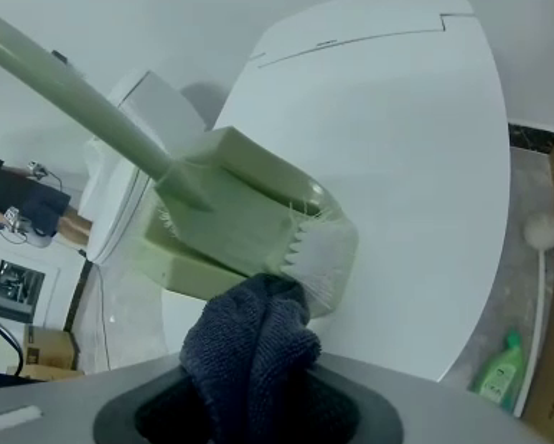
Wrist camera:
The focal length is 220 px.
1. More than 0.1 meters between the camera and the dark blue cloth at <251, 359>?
no
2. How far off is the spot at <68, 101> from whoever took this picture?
5.4 centimeters
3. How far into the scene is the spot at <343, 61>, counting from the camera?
25.7 centimeters
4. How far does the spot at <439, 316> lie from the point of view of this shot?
12.0 centimeters
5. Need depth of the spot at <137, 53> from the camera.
71.1 centimeters
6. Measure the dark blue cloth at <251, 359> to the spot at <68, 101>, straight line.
12.3 centimeters
